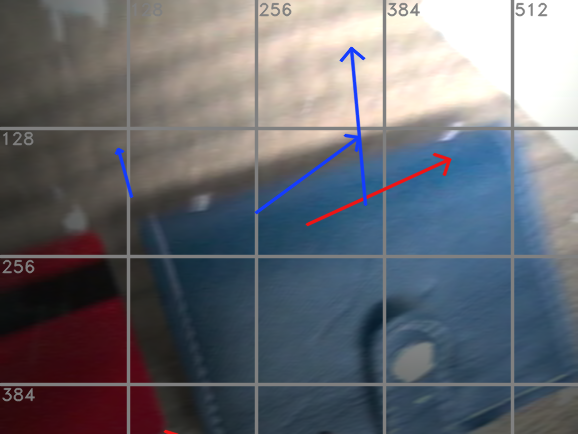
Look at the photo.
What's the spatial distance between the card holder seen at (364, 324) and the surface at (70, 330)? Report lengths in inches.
~2.8 inches
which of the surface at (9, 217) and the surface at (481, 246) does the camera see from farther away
The surface at (481, 246)
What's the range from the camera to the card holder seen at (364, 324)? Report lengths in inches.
~5.4 inches
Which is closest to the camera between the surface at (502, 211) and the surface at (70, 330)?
The surface at (70, 330)
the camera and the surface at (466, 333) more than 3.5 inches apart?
Yep
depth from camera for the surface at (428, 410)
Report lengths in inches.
~5.5 inches
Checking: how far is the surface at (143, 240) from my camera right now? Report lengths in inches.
~5.1 inches
